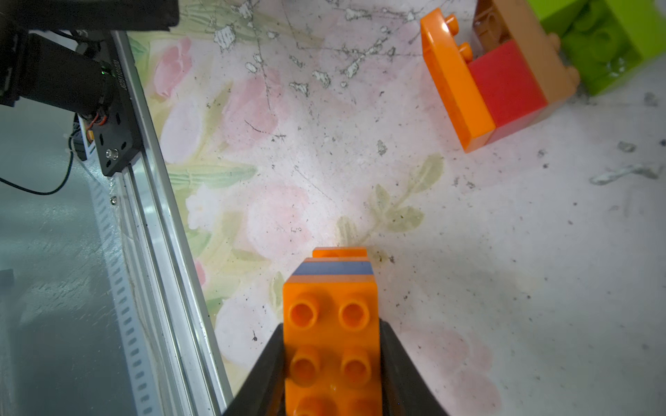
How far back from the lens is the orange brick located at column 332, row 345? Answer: Estimated at 0.074 metres.
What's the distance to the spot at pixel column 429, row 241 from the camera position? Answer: About 0.140 metres from the camera.
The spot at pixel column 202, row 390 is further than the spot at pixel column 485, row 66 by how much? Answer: 0.110 metres behind.
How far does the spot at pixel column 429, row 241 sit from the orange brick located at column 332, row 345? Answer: Roughly 0.091 metres.
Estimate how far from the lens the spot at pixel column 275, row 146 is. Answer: Maybe 0.190 metres.
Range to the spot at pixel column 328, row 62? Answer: 0.172 metres or so.
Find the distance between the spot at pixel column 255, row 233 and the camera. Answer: It's roughly 0.196 metres from the lens.
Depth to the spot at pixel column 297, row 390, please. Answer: Depth: 0.075 metres.
